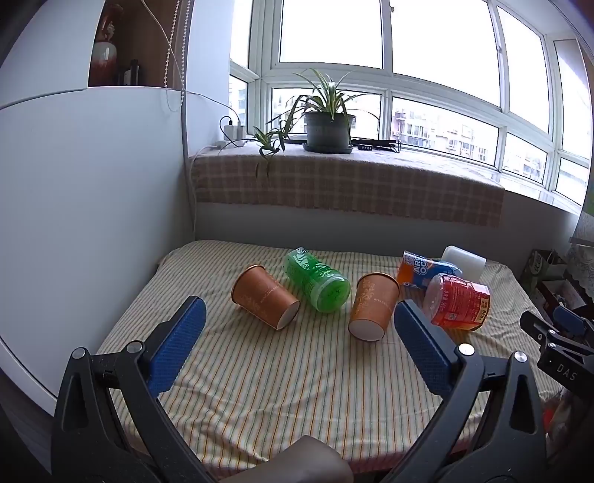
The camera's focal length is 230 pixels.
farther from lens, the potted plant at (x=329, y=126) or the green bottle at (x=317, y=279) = potted plant
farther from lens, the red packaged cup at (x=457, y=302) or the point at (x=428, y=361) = red packaged cup at (x=457, y=302)
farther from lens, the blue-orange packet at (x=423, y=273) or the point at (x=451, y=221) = point at (x=451, y=221)
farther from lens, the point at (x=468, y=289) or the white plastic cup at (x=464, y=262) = white plastic cup at (x=464, y=262)
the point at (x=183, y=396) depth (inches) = 7.7
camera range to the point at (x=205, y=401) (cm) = 19.7
